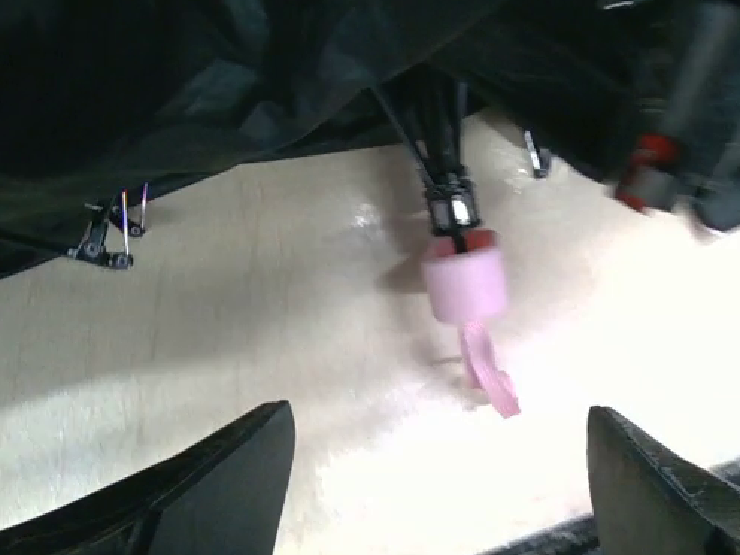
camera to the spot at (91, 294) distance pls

It's roughly 24.2 cm from the lens.

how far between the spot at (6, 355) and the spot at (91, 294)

Approximately 3.3 cm.

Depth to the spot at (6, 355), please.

23.7 cm, roughly.

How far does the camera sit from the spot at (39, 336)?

23.9 cm from the camera.

